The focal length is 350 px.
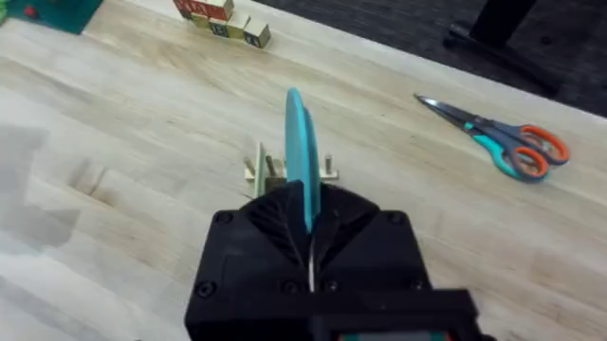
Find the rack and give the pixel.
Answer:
(267, 170)

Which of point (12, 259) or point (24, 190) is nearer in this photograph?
point (12, 259)

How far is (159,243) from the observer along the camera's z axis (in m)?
0.461

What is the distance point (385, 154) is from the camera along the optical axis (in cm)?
49.6

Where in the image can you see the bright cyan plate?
[301,155]

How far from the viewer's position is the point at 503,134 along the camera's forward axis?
1.574 feet

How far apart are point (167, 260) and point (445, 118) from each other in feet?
1.430

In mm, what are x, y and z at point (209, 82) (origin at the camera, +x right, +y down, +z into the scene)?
(-156, -131, 549)

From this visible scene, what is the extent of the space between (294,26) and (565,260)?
517 mm

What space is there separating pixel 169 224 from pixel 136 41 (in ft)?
1.076

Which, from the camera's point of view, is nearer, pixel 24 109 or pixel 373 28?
pixel 24 109

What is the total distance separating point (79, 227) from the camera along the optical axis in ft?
1.552

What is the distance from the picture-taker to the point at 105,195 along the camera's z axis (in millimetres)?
488

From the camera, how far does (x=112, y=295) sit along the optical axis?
441mm

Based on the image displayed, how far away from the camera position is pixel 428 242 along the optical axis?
0.450 m

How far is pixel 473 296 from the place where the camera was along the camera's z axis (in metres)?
0.426

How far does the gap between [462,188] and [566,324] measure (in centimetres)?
19.6

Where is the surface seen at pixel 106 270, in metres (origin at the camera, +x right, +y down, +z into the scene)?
(-0.262, 0.137, 0.452)

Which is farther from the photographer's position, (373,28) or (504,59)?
(373,28)
